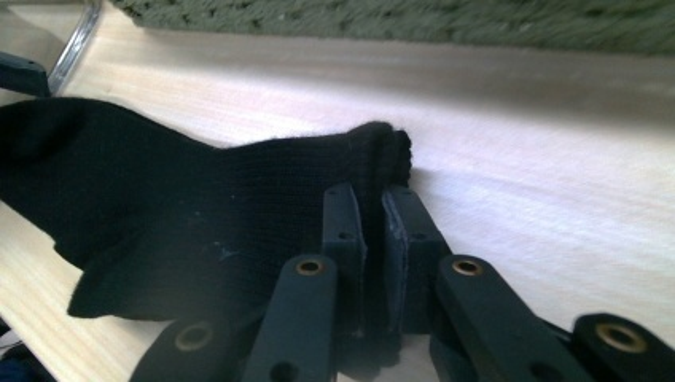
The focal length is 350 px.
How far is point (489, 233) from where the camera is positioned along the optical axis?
11.0cm

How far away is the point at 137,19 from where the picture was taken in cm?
22.6

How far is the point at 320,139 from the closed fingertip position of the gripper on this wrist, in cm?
3.4

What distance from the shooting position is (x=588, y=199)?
10.2cm

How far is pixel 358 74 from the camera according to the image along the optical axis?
149mm

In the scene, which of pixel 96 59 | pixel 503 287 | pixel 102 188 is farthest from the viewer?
pixel 96 59

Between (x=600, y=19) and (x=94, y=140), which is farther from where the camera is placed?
(x=94, y=140)

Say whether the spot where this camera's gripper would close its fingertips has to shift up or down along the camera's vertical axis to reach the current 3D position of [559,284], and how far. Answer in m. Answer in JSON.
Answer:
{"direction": "down", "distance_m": 0.021}

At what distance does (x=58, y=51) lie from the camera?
278mm

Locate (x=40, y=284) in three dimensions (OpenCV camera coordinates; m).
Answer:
(-0.171, 0.054, 0.198)

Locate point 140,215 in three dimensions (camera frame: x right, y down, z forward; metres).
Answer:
(-0.097, 0.013, 0.171)

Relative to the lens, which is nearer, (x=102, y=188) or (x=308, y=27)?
(x=308, y=27)

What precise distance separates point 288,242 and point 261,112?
3.11 inches

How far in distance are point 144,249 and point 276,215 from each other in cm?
8.0

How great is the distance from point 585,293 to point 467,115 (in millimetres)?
67

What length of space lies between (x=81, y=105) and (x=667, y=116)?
28.0cm

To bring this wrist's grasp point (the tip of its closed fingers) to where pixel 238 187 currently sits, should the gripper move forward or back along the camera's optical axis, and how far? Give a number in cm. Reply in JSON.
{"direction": "forward", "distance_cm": 3.2}

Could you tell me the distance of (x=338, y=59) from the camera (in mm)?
156

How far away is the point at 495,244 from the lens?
0.356 ft

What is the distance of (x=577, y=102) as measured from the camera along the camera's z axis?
11.0 centimetres

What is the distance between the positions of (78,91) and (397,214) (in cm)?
27.0

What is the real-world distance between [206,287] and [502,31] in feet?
0.446

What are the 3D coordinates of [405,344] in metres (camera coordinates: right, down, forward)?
(0.018, 0.041, 0.090)

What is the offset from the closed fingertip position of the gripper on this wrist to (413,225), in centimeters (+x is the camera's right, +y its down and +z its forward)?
(0.9, 0.2, -3.2)

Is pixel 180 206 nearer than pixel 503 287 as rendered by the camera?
No

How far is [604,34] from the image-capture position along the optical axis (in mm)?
104

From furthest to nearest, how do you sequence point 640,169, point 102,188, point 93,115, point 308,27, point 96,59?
point 96,59
point 93,115
point 102,188
point 308,27
point 640,169
